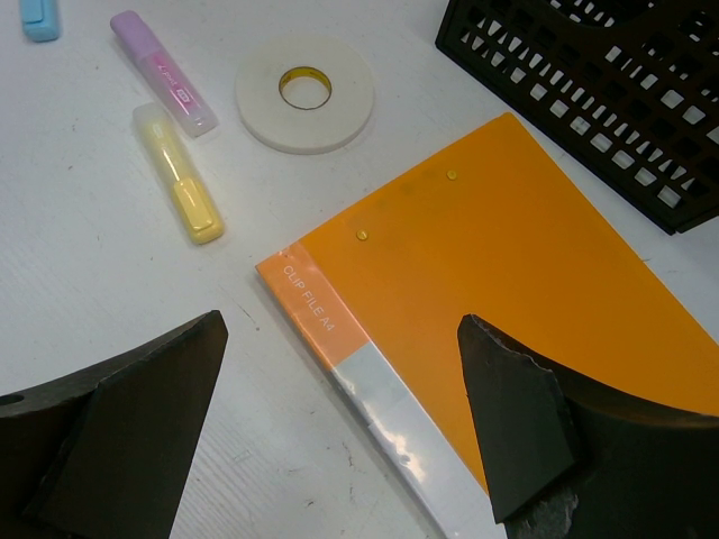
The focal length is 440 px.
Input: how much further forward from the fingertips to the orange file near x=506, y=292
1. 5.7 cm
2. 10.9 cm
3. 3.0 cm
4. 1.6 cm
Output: 2.
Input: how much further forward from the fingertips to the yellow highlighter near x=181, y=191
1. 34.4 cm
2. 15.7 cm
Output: 2.
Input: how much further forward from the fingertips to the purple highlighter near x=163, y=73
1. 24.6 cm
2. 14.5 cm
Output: 1.
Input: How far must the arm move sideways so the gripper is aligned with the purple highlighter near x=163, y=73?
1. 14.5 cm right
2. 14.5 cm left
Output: 2.
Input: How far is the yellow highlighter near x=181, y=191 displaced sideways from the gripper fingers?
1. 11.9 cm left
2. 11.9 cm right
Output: 1.
